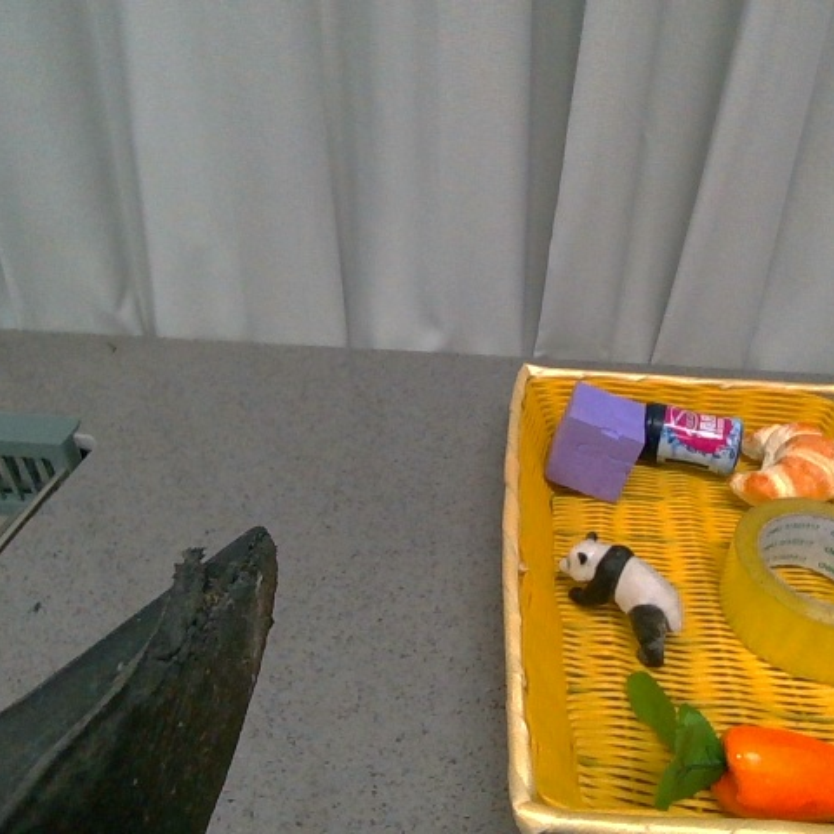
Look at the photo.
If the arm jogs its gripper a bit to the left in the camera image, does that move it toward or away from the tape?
away from
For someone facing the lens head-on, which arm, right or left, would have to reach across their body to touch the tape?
right
